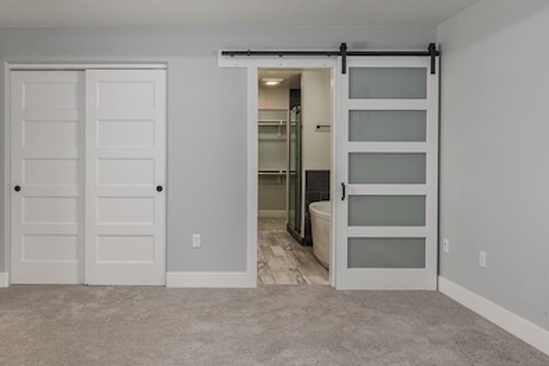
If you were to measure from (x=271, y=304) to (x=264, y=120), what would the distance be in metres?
4.33

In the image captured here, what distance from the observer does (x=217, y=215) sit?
12.0 ft

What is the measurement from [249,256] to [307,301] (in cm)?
64

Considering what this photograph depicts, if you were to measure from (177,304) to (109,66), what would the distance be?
219 cm

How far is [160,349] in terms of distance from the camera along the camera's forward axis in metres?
2.51

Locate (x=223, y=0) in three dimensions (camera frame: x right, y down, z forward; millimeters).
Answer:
(-397, -1397, 2862)

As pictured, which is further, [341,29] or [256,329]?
[341,29]

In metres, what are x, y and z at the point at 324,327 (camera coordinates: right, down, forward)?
(0.33, 1.01, 3.00)

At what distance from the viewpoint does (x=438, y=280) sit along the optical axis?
3916 millimetres

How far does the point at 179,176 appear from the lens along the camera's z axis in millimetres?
3581

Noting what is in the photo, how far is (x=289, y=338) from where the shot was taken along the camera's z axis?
9.18 ft

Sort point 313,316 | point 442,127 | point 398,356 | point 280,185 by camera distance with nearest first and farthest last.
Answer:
point 398,356, point 313,316, point 442,127, point 280,185

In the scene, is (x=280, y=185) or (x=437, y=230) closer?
(x=437, y=230)

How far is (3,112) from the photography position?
3287mm

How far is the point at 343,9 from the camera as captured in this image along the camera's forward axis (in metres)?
3.18

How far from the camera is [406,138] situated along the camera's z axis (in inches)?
150

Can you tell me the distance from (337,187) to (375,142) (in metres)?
0.54

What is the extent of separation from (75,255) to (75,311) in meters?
0.72

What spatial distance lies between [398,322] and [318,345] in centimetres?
76

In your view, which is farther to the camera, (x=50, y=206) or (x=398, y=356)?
(x=50, y=206)

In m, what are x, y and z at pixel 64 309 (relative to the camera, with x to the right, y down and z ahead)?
(-1.66, 0.99, 3.01)

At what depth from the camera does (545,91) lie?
2.68 m

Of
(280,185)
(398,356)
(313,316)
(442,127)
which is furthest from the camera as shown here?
(280,185)
